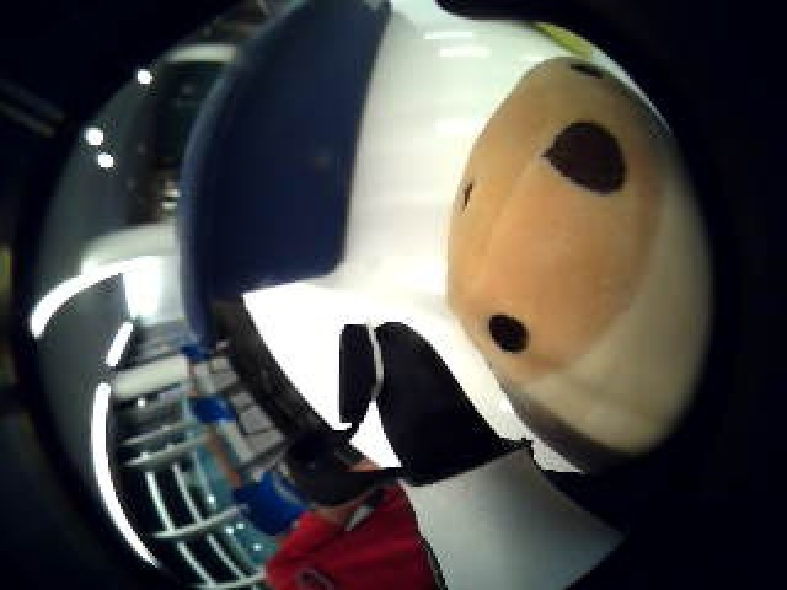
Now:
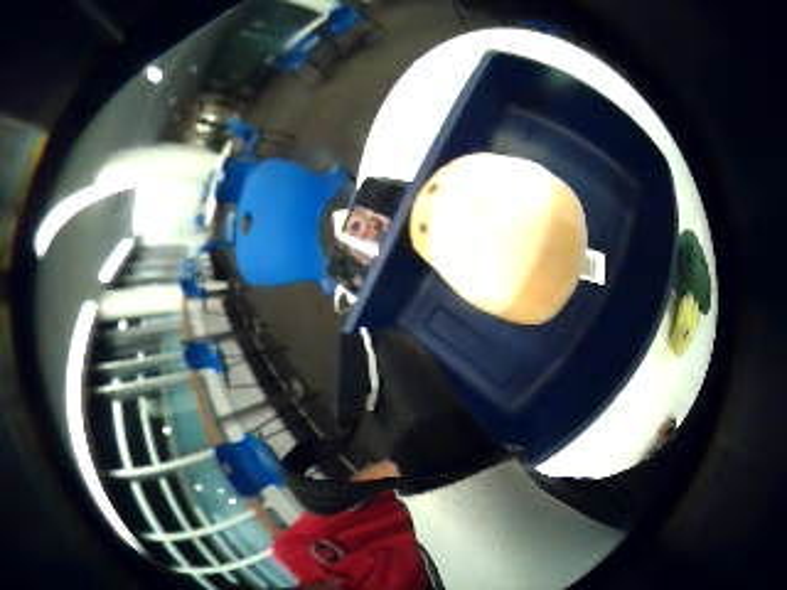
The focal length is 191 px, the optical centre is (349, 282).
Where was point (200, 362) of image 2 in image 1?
[212, 415]
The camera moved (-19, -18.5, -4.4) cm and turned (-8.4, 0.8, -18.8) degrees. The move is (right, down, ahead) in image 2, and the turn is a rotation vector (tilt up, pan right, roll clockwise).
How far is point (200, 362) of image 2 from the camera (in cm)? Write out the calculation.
Match in image 1: (212, 415)
Lens distortion: too large to triangulate
Estimated depth: about 138.2 cm
